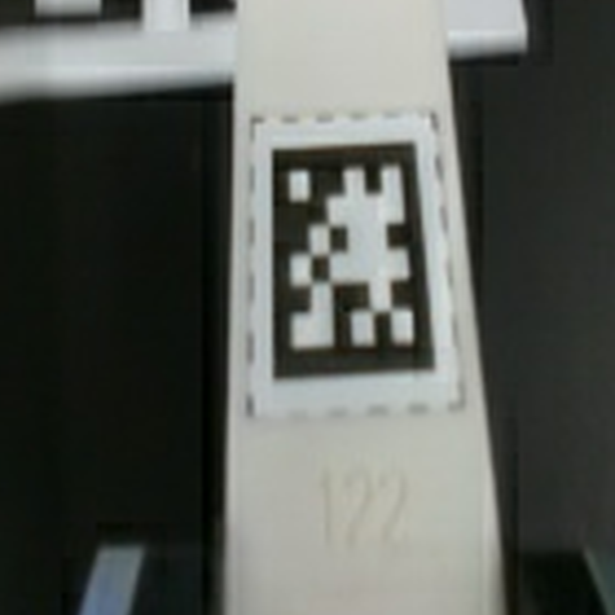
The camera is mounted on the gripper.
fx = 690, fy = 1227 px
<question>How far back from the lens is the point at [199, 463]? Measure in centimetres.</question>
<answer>17 cm</answer>
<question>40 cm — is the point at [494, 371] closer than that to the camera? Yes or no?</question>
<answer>Yes</answer>
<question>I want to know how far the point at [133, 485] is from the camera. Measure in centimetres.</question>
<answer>17 cm</answer>
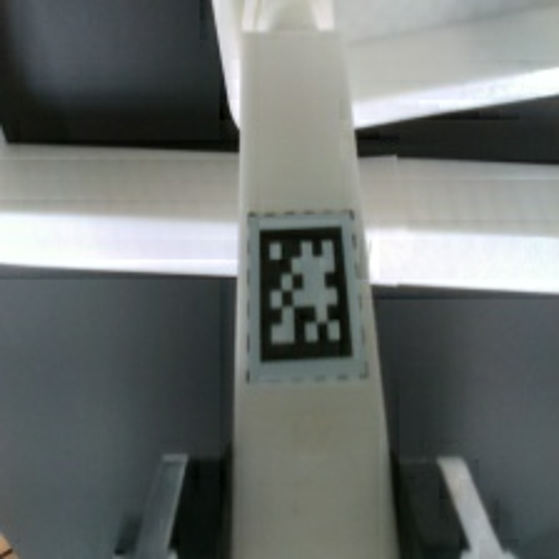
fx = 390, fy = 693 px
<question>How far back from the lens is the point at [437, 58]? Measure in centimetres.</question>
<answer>17 cm</answer>
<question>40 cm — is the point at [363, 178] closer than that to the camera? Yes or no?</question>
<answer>Yes</answer>
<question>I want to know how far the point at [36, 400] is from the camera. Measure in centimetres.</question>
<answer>30 cm</answer>
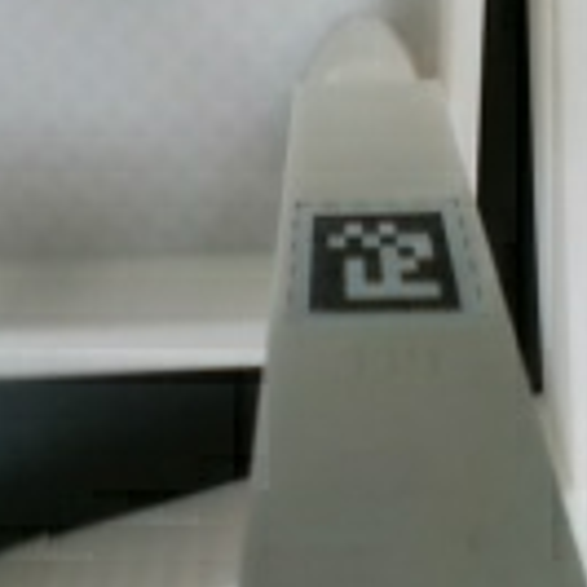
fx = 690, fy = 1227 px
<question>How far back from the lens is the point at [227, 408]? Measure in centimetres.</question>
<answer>21 cm</answer>
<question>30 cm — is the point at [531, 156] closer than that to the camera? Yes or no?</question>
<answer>Yes</answer>
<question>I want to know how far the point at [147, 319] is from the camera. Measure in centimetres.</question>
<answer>18 cm</answer>
